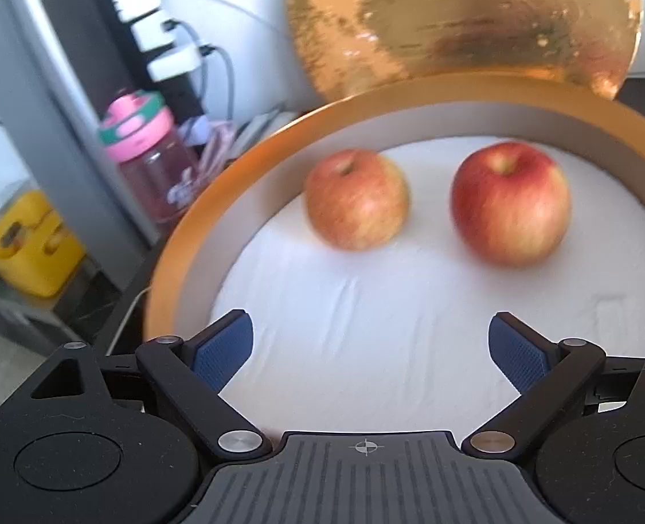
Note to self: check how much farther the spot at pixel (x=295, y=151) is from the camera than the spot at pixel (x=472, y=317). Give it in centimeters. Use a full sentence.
The spot at pixel (x=295, y=151) is farther from the camera than the spot at pixel (x=472, y=317) by 13.3 centimetres.

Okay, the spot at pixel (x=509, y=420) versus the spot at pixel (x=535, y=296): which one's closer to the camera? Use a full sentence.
Between the spot at pixel (x=509, y=420) and the spot at pixel (x=535, y=296), the one closer to the camera is the spot at pixel (x=509, y=420).

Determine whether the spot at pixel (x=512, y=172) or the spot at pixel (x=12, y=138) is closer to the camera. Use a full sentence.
The nearer to the camera, of the spot at pixel (x=512, y=172) and the spot at pixel (x=12, y=138), is the spot at pixel (x=512, y=172).

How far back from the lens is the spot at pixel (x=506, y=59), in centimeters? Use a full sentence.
The spot at pixel (x=506, y=59) is at a depth of 33.3 centimetres.

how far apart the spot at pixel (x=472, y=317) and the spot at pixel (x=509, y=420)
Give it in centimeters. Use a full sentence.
The 3D distance between the spot at pixel (x=472, y=317) and the spot at pixel (x=509, y=420) comes to 20.7 centimetres.

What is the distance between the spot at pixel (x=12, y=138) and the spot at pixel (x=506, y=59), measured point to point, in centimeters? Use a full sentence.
Between the spot at pixel (x=12, y=138) and the spot at pixel (x=506, y=59), the distance is 65.5 centimetres.

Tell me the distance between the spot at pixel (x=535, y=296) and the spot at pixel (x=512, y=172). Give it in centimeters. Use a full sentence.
Between the spot at pixel (x=535, y=296) and the spot at pixel (x=512, y=172), the distance is 8.1 centimetres.

